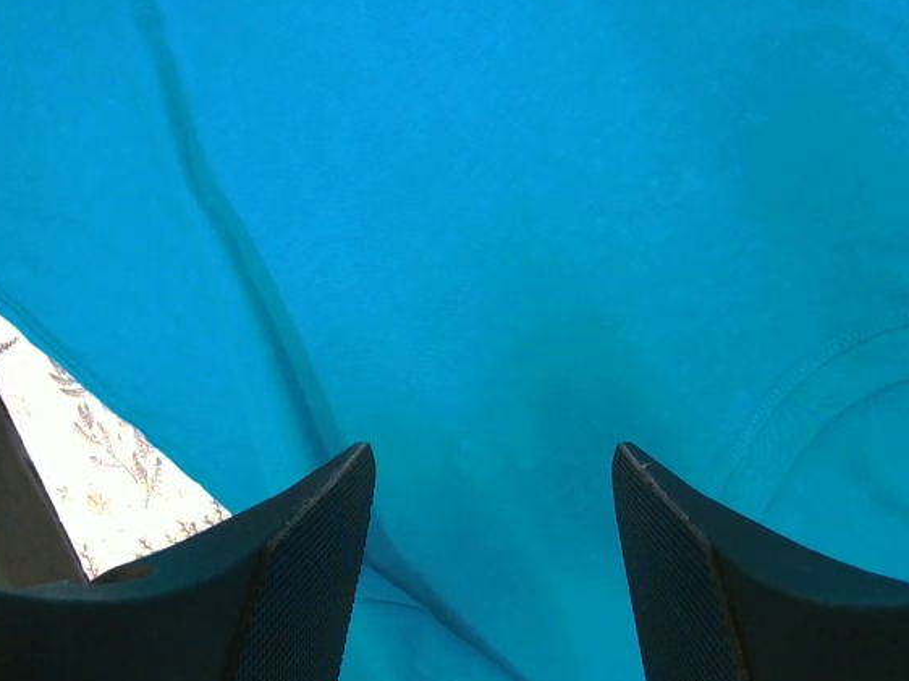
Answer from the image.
Input: From the fingertips, how far forward (along the gripper axis) is the fabric at 494,232? Answer in centimeters. Number only.
Output: 11.6
